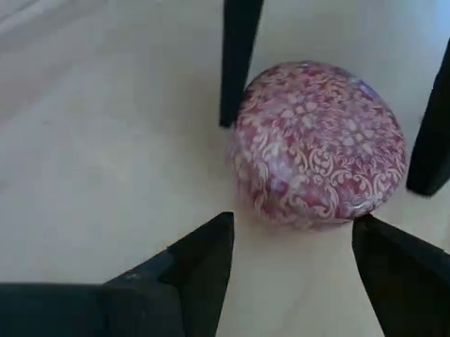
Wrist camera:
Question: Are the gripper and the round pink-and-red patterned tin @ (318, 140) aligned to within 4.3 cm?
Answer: Yes

